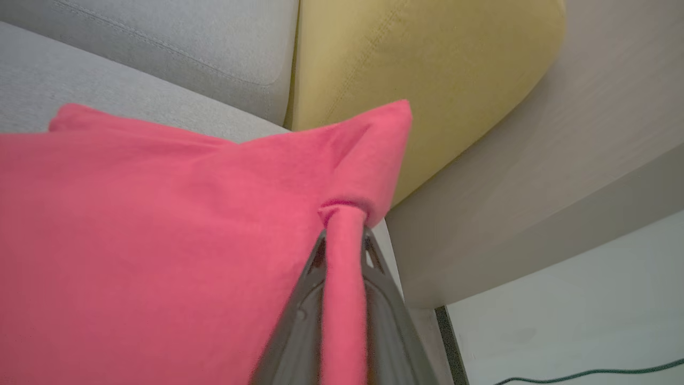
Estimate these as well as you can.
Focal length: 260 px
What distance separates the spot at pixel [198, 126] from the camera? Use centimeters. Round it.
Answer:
28 cm
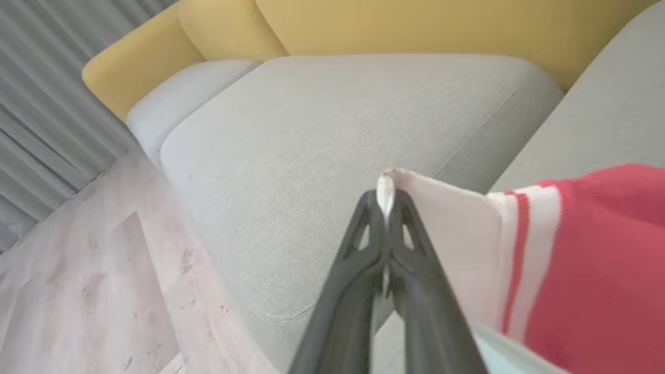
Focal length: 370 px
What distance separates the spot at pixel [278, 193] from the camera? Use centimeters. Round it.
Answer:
57 cm
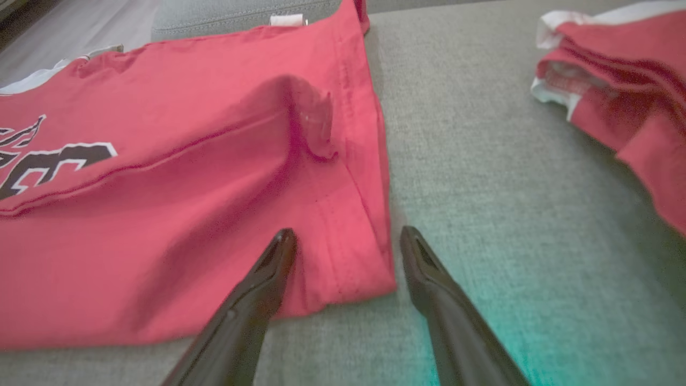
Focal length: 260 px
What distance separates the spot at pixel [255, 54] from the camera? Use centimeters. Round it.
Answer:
19 cm
